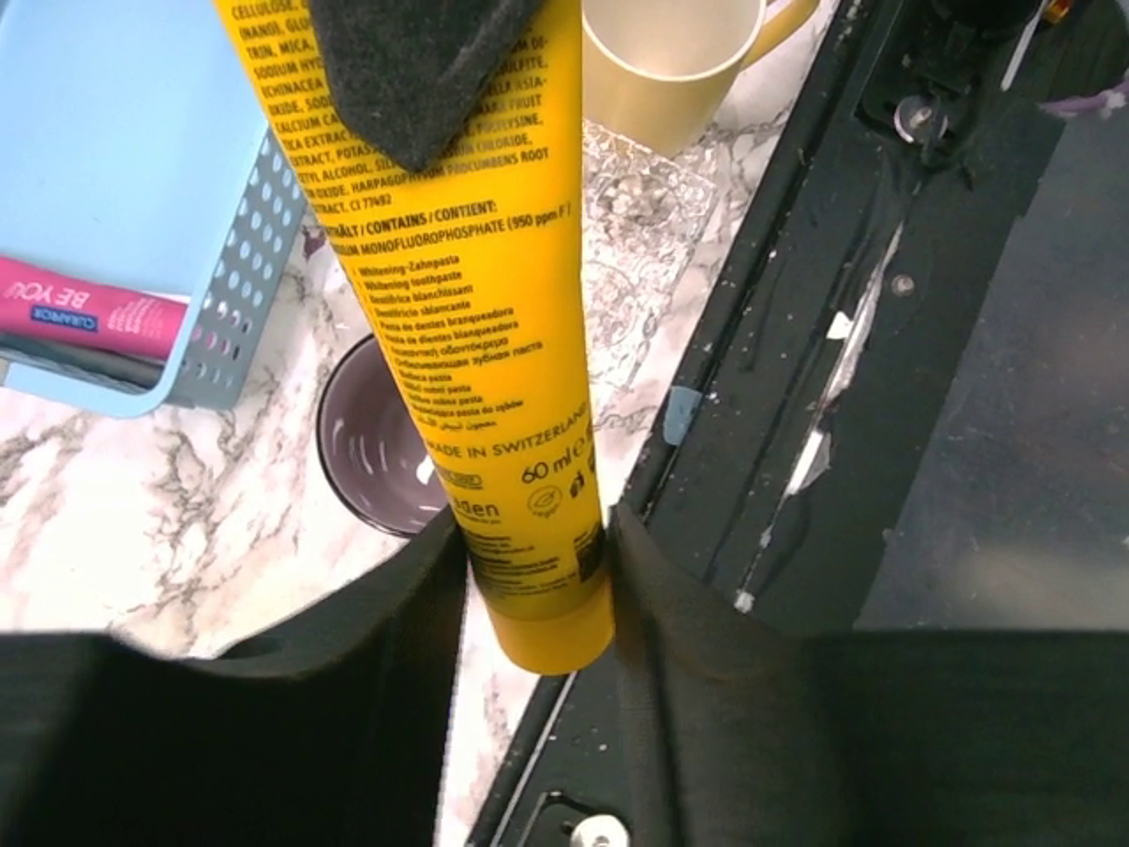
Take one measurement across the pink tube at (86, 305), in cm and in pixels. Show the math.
Real size ~ 3.1 cm
Endpoints: (77, 345), (92, 283)
Apparent size = sqrt((92 - 77)**2 + (345 - 283)**2) = 64 px
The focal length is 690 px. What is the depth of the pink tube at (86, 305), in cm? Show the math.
Depth = focal length * real size / apparent size = 690 * 3.1 / 64 = 33.4 cm
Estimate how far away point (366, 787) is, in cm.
8.0
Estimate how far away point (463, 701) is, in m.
0.354
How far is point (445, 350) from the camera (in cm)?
10.1
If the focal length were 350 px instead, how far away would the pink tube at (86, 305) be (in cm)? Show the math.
Depth = focal length * real size / apparent size = 350 * 3.1 / 64 = 17.0 cm
